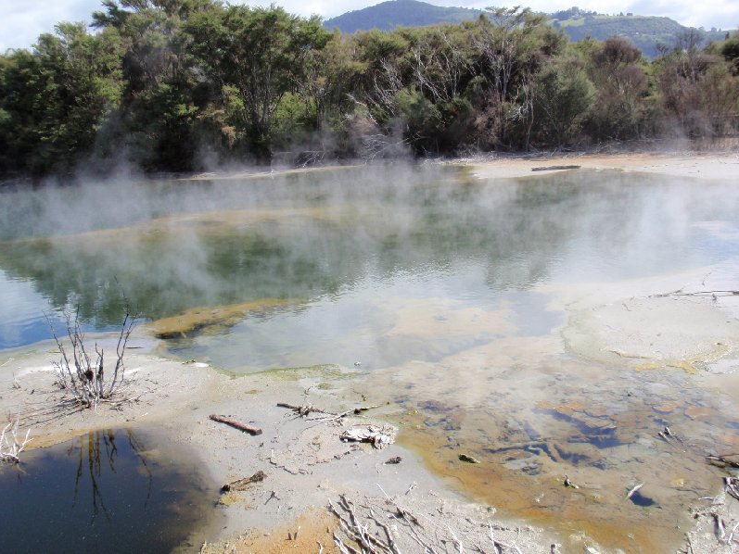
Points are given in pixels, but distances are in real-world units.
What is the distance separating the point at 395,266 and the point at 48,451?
6.50m

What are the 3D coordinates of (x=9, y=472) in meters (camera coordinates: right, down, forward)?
(-2.86, 1.56, 4.89)

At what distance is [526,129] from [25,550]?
24.7 m

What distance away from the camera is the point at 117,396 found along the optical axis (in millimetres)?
6002

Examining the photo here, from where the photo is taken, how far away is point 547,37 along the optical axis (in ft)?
87.6

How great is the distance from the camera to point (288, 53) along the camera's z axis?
2861 cm

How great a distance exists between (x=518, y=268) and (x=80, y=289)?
24.2ft

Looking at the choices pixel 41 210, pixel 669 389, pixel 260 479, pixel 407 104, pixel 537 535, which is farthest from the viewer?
pixel 407 104

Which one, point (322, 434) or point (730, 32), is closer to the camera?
point (322, 434)

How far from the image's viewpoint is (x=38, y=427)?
5.52m

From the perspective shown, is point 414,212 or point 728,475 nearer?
point 728,475

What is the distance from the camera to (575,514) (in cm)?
399

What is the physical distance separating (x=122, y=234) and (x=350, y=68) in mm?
16826

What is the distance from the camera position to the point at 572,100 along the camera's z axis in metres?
24.2

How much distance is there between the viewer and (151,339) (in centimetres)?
783

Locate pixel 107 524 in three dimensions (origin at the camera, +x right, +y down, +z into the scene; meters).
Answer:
(-1.81, 1.71, 4.24)

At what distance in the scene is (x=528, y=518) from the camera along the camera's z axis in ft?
13.0

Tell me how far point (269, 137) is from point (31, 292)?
2004 cm

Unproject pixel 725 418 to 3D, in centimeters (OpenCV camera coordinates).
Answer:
(290, 115, 502)

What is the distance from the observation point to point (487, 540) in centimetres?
372

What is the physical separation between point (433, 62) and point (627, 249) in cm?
1958

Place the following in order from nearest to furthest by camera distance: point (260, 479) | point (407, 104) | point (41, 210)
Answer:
point (260, 479) < point (41, 210) < point (407, 104)

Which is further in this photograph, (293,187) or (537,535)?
(293,187)
